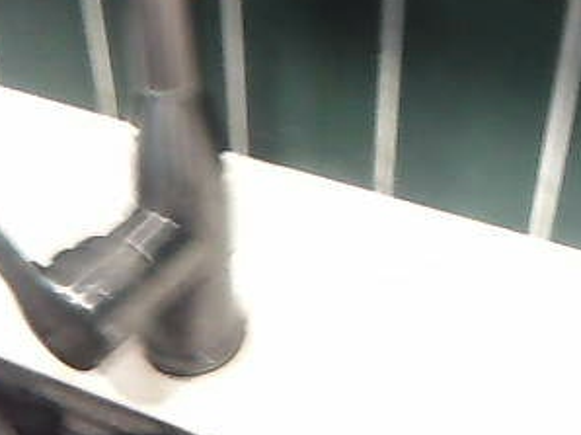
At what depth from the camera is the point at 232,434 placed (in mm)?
394

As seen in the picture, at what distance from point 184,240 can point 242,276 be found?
10.6 centimetres

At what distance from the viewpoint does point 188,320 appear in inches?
15.70

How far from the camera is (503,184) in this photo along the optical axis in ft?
1.288

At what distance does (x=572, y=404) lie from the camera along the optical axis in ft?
1.309

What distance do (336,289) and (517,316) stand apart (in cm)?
9.5

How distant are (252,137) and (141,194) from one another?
0.095 m

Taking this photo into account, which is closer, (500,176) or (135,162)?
(135,162)

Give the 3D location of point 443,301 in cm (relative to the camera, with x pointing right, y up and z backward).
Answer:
(7.5, -4.1, -43.2)

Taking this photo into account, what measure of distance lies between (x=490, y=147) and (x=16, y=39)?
0.852 feet

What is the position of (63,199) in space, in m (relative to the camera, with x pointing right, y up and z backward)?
(-0.127, 0.011, -0.521)

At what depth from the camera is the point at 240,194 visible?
1.484ft

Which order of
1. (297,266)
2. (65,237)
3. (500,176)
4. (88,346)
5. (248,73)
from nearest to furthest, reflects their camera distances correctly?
(88,346) → (500,176) → (248,73) → (297,266) → (65,237)

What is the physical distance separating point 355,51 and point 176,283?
4.97 inches

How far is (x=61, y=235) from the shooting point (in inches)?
19.61

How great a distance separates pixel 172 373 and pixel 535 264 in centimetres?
17.3

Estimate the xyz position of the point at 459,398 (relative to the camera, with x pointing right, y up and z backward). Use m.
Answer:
(0.077, -0.083, -0.404)

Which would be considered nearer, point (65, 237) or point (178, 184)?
point (178, 184)

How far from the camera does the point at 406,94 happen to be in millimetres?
389

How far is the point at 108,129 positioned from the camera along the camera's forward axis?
48.4cm

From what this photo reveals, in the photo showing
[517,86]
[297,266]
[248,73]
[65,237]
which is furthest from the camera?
[65,237]

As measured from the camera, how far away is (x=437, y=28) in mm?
363

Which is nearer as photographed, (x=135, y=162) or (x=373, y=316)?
(x=135, y=162)
